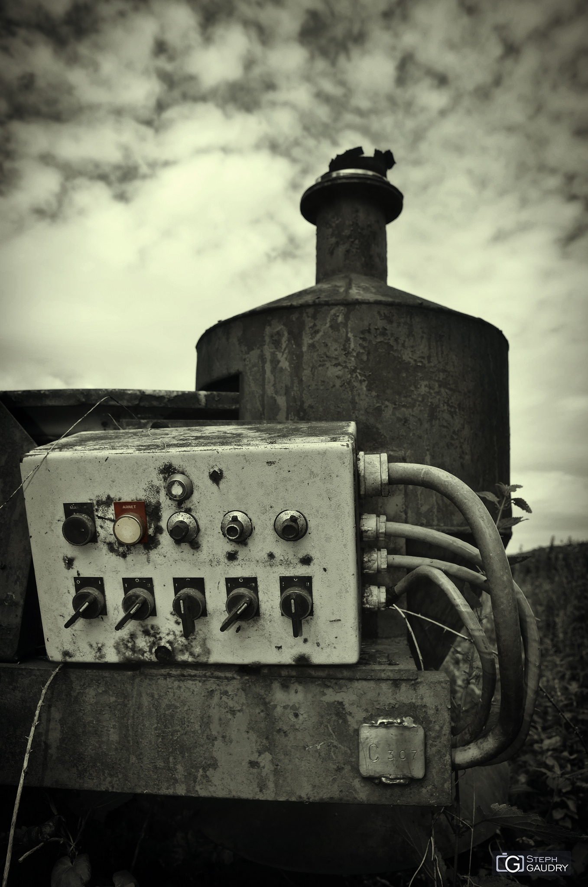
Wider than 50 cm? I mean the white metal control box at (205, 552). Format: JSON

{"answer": false}

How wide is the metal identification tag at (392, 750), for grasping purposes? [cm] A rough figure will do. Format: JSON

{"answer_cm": 8}

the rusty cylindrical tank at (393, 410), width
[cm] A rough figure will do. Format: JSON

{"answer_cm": 49}

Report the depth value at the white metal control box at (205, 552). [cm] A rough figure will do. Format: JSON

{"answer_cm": 71}

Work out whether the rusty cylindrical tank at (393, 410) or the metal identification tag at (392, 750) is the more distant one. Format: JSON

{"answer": "rusty cylindrical tank"}

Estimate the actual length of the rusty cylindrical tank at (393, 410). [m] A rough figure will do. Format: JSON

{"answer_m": 1.12}

